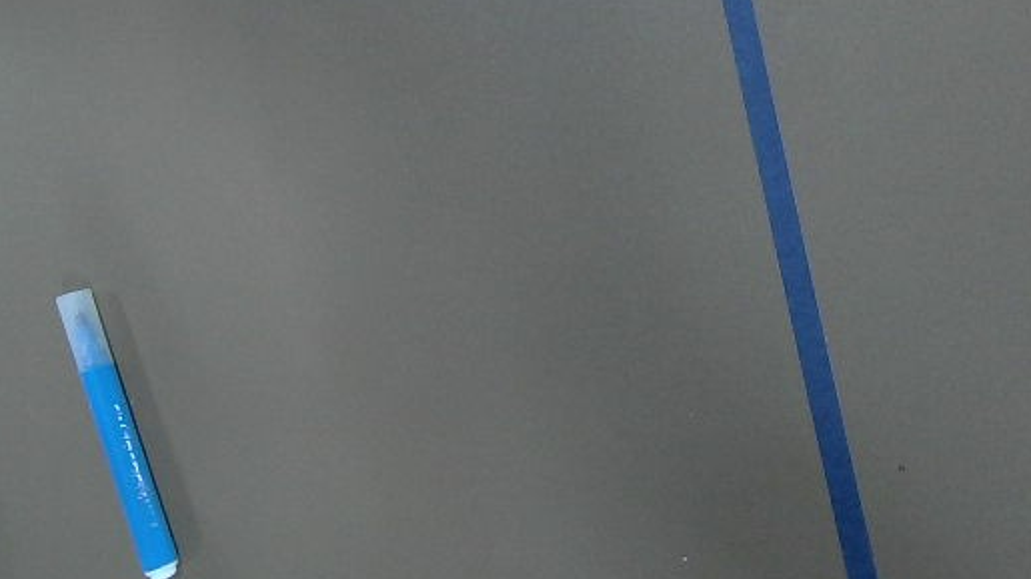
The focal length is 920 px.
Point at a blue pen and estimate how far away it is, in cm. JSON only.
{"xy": [103, 385], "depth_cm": 41.0}
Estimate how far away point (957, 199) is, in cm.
32.5
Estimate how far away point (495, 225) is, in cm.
37.0
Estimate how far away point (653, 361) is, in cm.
35.5
